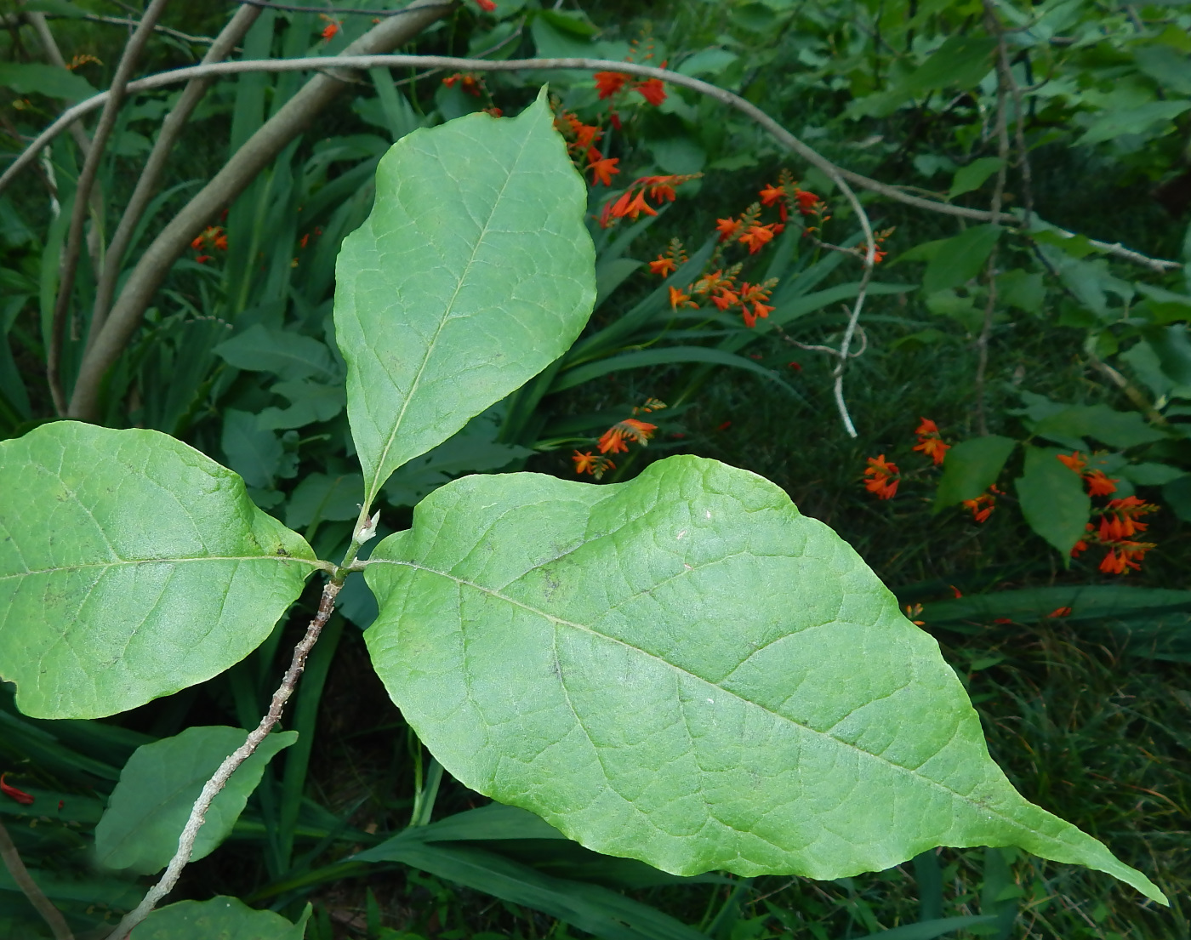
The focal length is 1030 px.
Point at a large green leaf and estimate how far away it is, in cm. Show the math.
Position in the image: (686, 677)
Endpoints: (371, 564), (1157, 891)
Size in the image = sqrt((1157 - 371)**2 + (891 - 564)**2) = 851 px
Actual size ~ 13.6 cm
Depth = focal length * actual size / size in the image = 1030 * 13.6 / 851 = 16.5 cm
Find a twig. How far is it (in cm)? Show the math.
Position in the image: (234, 764)
Endpoints: (122, 939), (341, 582)
Size in the image = sqrt((341 - 122)**2 + (939 - 582)**2) = 419 px
Actual size ~ 7.5 cm
Depth = focal length * actual size / size in the image = 1030 * 7.5 / 419 = 18.4 cm
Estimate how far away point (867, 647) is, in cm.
16.2
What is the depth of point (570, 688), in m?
0.168
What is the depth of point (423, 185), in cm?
23.1
